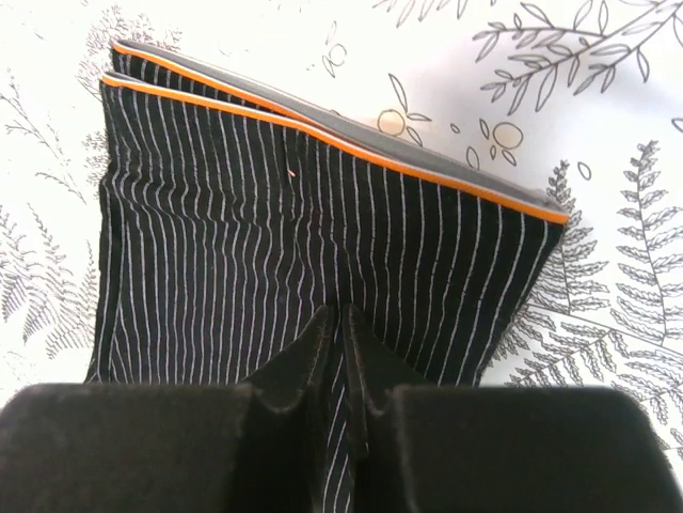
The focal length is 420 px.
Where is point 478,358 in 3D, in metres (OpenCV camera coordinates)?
(0.043, 0.031, 0.132)

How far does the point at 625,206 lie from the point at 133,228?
0.571 ft

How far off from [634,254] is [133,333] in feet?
0.659

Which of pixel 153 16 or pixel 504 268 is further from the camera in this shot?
pixel 153 16

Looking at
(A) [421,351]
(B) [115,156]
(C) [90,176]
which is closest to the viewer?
(A) [421,351]

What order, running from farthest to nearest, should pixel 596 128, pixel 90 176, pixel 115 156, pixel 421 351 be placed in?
pixel 90 176 > pixel 115 156 > pixel 421 351 > pixel 596 128

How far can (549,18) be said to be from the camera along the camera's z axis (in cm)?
10.4

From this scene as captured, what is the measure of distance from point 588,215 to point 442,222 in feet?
0.130

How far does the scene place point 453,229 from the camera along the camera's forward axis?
117 mm

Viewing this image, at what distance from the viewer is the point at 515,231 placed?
0.363ft

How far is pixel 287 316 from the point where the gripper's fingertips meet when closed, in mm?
21

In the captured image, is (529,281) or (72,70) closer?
(529,281)

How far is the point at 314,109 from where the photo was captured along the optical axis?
0.441 feet

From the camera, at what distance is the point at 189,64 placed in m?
0.145

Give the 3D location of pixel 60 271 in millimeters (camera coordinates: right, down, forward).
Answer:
(-148, 6, 218)

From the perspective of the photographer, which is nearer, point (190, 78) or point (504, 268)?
point (504, 268)

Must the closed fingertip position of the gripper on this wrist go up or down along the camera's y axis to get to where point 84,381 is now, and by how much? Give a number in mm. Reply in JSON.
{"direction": "down", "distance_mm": 48}

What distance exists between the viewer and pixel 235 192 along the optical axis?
14.8 cm

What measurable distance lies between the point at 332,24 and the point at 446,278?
83 mm

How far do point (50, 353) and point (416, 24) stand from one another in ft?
0.865

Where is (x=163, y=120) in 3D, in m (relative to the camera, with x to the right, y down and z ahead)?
(-0.063, -0.050, 0.147)

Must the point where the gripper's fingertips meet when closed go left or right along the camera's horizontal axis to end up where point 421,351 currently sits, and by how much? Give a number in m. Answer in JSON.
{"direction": "right", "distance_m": 0.027}

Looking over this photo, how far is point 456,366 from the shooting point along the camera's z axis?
13.6 cm

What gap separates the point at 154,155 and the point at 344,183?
78 millimetres

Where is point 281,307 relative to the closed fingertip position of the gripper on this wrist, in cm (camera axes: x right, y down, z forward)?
(-2.1, -0.2, 0.8)

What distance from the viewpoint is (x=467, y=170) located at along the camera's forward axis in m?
0.117

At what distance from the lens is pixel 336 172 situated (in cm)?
12.6
